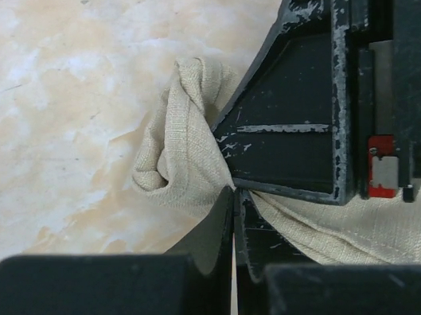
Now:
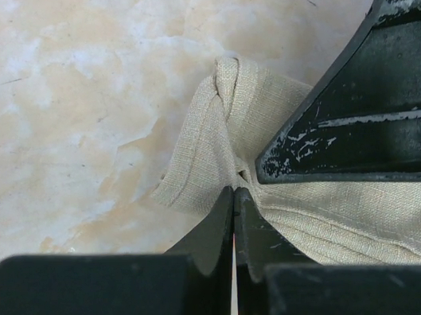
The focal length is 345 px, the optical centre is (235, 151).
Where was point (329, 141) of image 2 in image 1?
moved
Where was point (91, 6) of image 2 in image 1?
[84, 18]
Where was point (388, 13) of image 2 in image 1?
moved
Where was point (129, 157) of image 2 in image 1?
[119, 150]
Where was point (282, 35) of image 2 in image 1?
[262, 30]
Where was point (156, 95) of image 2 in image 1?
[144, 91]
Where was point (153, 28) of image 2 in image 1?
[140, 32]
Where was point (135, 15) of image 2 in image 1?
[123, 23]
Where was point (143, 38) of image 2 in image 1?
[131, 42]
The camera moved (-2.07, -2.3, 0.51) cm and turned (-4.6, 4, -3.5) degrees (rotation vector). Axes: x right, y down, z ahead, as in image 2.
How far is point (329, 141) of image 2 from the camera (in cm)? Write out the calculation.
Same point in image 1: it moved, so can't triangulate
Depth by eye ~ 14.0 cm
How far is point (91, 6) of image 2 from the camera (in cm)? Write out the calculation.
Same point in image 1: (84, 18)
Lens distortion: small
With the camera's turn undone = (84, 18) rotated by (4.6, -4, 3.5) degrees = (58, -31)
Parallax in y = -31 - 6 = -37 px
Pixels from centre = -31 - 151 = -182 px
Depth = (focal length * move down - pixels from centre * move ahead) / parallax = (345 * (-2.3) - (-182) * 0.51) / (-37) = (-793.5 - (-92.82)) / (-37) = -700.68 / (-37) = 18.9 cm
